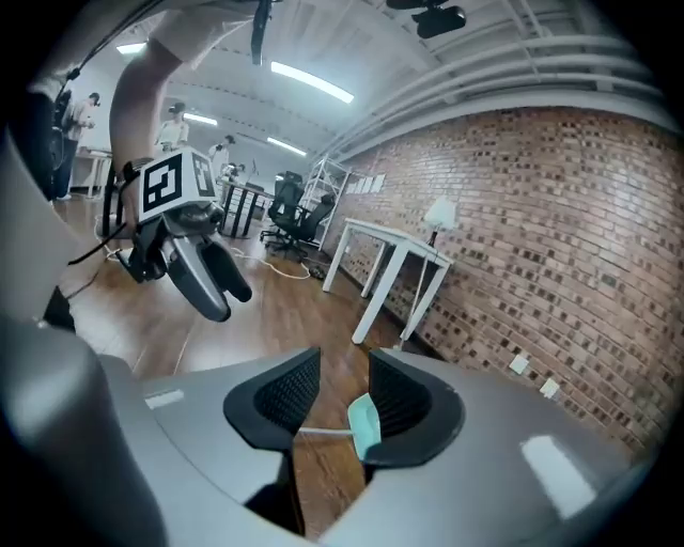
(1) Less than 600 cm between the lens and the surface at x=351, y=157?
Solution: Yes.
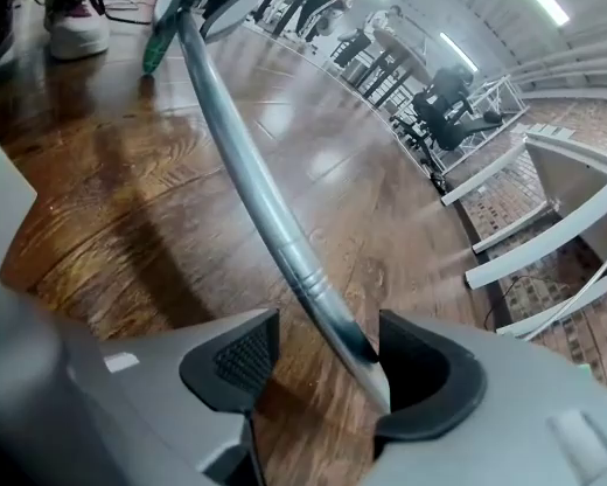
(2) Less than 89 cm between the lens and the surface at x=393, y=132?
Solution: No.
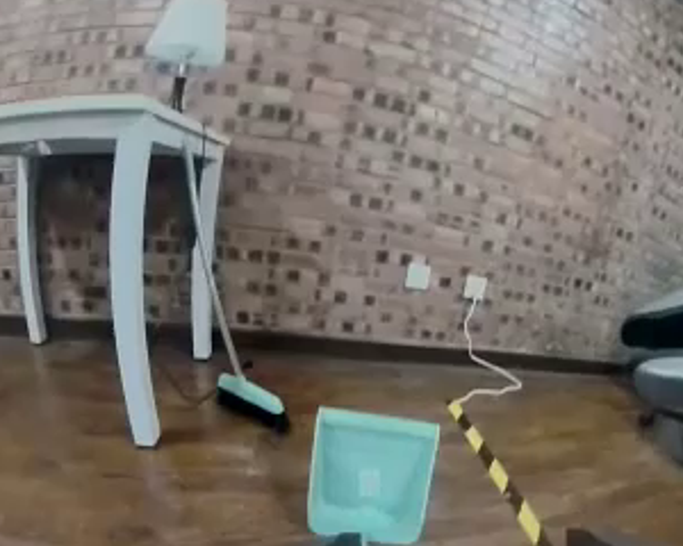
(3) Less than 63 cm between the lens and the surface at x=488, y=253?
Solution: No.
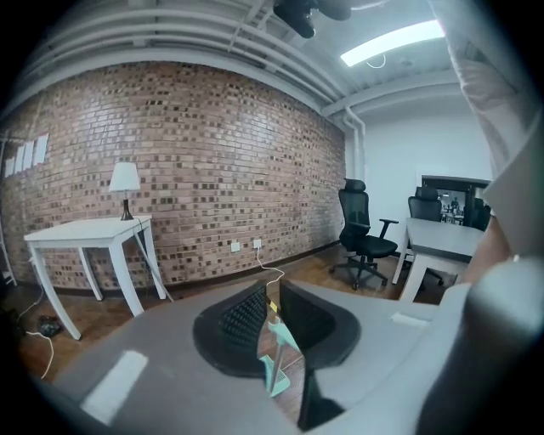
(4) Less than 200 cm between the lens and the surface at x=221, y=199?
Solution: Yes.
